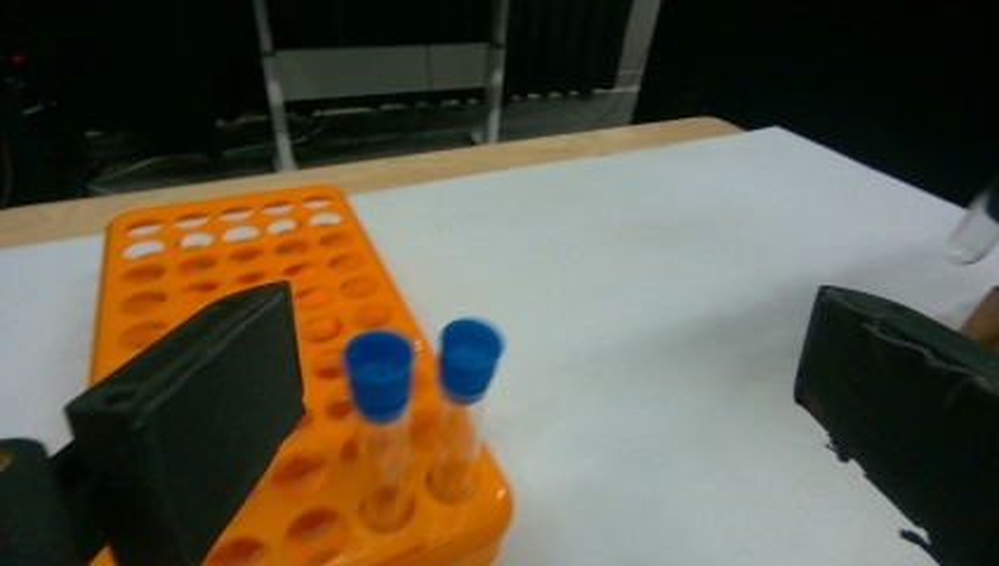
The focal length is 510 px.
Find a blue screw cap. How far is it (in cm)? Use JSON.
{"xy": [380, 350], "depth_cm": 12.1}
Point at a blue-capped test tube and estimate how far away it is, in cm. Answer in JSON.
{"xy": [470, 338], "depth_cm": 13.2}
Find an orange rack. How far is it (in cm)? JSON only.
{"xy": [196, 251], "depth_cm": 26.0}
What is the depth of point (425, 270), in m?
0.34
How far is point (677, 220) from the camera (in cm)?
43.3
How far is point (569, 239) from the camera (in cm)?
39.1
